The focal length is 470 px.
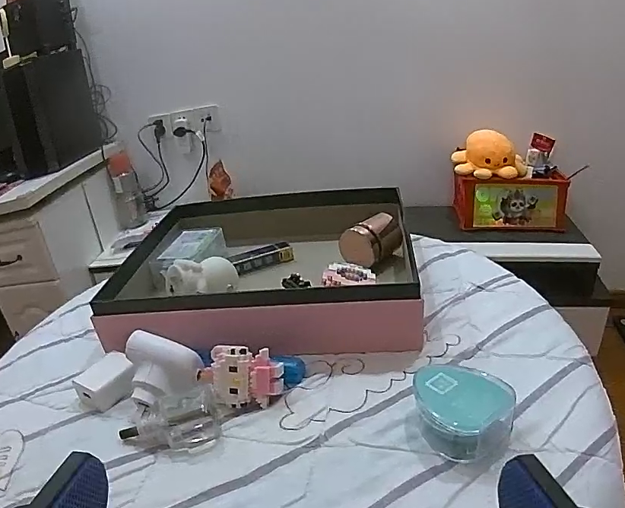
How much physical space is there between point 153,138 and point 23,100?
484mm

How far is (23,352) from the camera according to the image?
1.369 feet

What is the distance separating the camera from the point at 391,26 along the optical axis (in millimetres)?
1294

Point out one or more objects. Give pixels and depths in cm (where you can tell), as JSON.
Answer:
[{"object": "pink block toy", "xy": [242, 377], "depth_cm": 32.2}, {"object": "clear bottle", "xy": [188, 425]}, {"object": "low cabinet", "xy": [522, 254], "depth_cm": 116.1}, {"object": "teal case", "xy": [463, 411], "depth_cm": 25.9}, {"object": "white charger cube", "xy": [102, 388], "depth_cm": 33.1}]

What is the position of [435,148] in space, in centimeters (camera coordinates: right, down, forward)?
(38.7, -34.2, 143.6)

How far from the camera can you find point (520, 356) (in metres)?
0.336

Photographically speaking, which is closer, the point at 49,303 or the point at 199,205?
the point at 199,205

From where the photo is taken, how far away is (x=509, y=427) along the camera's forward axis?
0.858 feet

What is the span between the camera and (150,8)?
1.333 metres

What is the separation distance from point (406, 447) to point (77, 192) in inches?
51.81

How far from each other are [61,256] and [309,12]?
102.2cm

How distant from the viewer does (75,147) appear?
134.0 centimetres

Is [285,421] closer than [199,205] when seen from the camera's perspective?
Yes

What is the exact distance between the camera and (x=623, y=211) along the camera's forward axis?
140.7 cm

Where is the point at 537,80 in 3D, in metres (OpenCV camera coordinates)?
(0.699, -0.570, 1.291)

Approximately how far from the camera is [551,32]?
1.215 metres

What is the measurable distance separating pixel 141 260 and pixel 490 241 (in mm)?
1014

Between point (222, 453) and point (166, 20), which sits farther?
point (166, 20)
